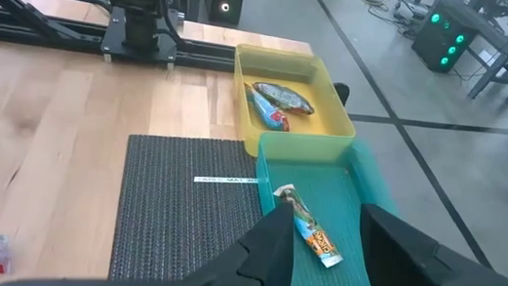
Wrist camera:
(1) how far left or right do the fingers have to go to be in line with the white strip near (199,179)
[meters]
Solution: 0.158 left
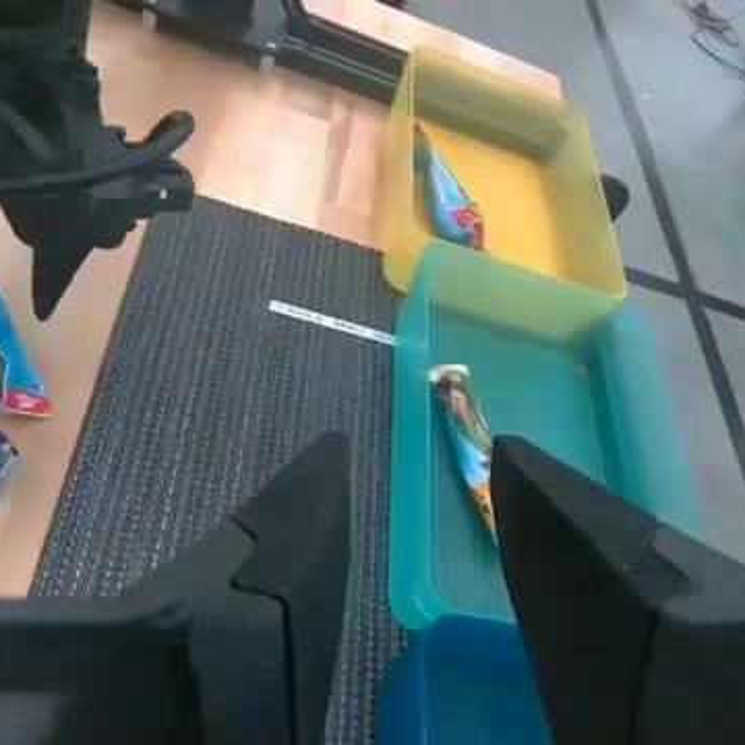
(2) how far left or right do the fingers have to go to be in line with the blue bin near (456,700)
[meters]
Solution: 0.043 right
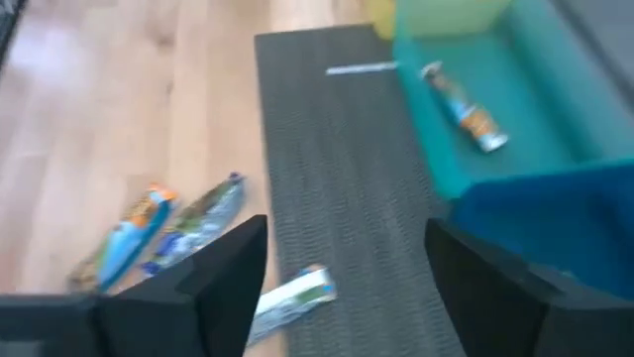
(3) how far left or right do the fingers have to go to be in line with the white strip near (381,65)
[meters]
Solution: 0.079 right
